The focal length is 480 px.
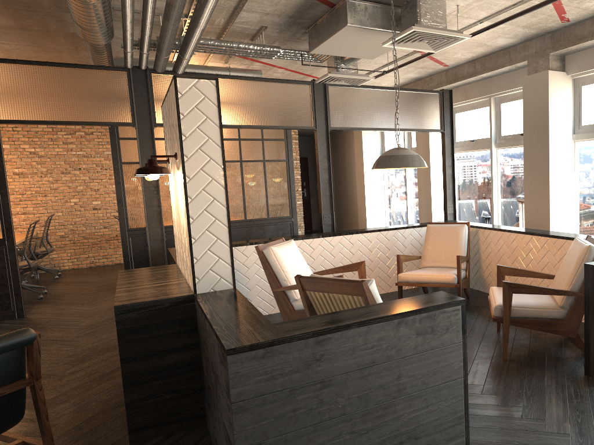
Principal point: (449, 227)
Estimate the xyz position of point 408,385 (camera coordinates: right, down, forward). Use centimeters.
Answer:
(-21, 80, 242)

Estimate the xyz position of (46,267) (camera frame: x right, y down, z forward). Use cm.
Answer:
(-671, 67, 803)

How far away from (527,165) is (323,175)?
267 centimetres

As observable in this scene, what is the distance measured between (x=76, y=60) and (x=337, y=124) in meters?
3.39

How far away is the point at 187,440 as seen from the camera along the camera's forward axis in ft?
9.24

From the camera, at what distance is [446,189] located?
24.3 ft

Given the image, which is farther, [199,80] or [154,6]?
[154,6]

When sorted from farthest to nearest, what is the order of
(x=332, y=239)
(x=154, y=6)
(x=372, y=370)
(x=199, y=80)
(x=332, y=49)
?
(x=332, y=239) > (x=332, y=49) > (x=154, y=6) > (x=199, y=80) > (x=372, y=370)

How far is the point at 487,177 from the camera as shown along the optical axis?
7.69 m

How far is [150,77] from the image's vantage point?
5.22m

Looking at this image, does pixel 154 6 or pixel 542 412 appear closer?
pixel 542 412

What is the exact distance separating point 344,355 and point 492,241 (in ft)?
12.3

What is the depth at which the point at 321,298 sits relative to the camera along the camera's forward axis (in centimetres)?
302

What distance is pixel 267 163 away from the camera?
275 inches

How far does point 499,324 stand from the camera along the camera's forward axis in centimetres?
450

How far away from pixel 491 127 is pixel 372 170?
4.01m

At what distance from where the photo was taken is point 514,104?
23.1 feet

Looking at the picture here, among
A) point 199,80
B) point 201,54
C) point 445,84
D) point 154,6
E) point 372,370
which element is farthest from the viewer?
point 445,84

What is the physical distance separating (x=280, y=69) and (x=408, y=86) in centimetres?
234

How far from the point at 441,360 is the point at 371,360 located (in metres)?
0.40

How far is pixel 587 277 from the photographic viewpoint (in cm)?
341

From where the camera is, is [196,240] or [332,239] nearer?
[196,240]

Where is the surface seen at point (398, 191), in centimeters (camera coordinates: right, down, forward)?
(-111, -77, 1031)
